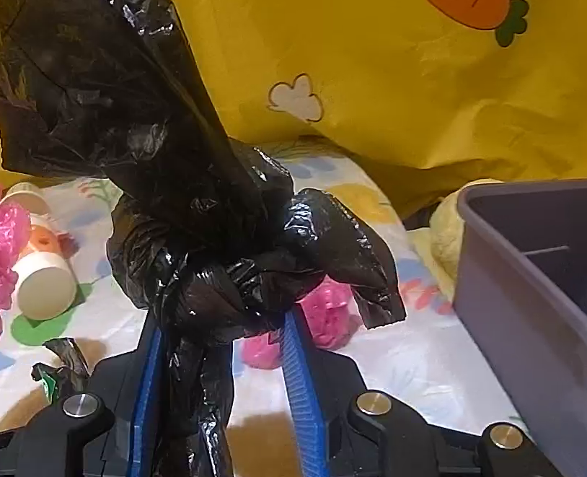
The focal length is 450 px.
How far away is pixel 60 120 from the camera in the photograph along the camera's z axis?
0.081 metres

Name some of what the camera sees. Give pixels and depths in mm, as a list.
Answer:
- knotted black plastic bag [148,146]: 89 mm

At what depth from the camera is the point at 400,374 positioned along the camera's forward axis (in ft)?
0.863

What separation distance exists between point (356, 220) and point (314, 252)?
17mm

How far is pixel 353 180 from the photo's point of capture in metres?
0.461

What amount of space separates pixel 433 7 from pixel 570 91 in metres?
0.212

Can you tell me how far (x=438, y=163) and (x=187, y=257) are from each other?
0.498m

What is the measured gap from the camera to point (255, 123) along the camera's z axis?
0.484 m

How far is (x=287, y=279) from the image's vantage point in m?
0.107

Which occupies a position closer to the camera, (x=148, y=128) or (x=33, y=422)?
(x=33, y=422)

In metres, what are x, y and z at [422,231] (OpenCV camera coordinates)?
(0.155, -0.007, 0.517)

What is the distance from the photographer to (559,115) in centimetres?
49.9

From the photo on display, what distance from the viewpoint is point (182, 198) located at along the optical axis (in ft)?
0.318

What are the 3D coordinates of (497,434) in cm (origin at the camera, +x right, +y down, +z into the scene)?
(3.9, 3.6, 7.2)

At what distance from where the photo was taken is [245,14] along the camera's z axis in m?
0.387

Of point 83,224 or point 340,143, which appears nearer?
point 83,224

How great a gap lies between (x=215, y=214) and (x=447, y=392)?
20.8 cm

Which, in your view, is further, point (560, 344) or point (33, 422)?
point (560, 344)
